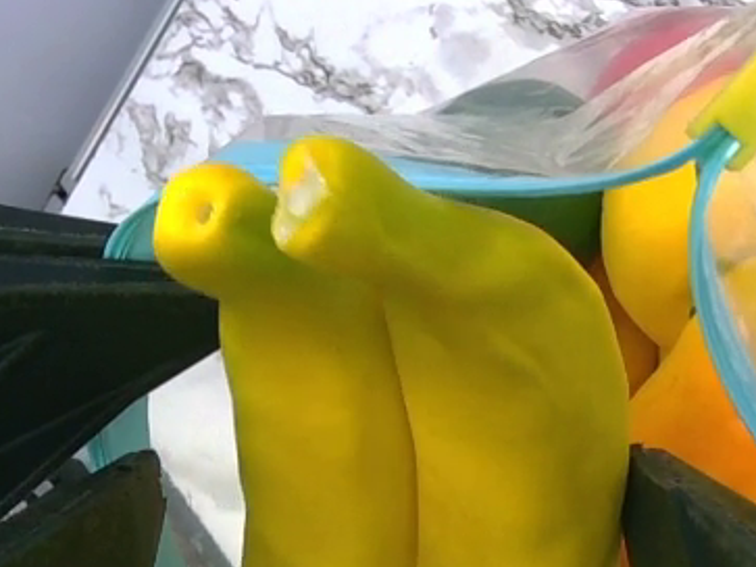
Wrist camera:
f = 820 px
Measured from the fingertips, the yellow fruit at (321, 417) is 3.5 centimeters away.
